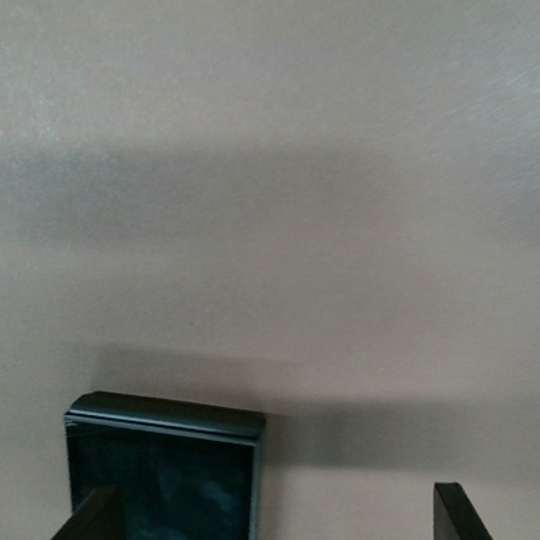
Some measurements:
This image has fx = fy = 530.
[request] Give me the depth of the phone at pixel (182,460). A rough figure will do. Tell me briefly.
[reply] It's about 18 cm away.
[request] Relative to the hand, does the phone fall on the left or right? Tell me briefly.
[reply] The answer is left.
